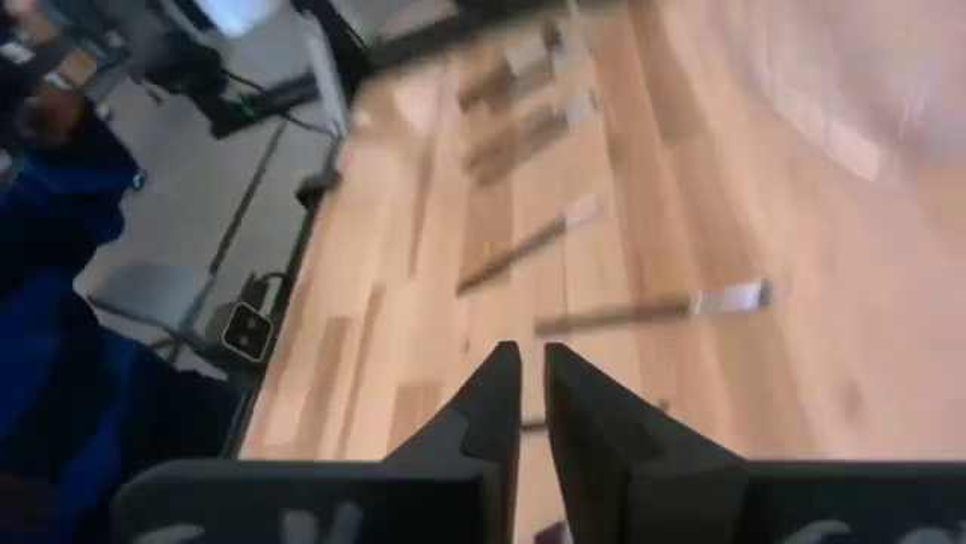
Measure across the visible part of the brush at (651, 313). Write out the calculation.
Real size ≈ 14.8 cm
Edges: (537, 335), (770, 292)
Size in the image = √((770 − 537)² + (335 − 292)²) = 237 px
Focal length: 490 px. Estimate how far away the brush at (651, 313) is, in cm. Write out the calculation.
Depth = focal length × real size ÷ size in the image = 490 × 14.8 ÷ 237 = 30.6 cm
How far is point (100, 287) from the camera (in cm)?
61.8
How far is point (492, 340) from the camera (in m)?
0.356
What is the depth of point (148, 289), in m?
0.581
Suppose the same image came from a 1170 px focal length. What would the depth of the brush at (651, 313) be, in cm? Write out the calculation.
Depth = focal length × real size ÷ size in the image = 1170 × 14.8 ÷ 237 = 73.1 cm
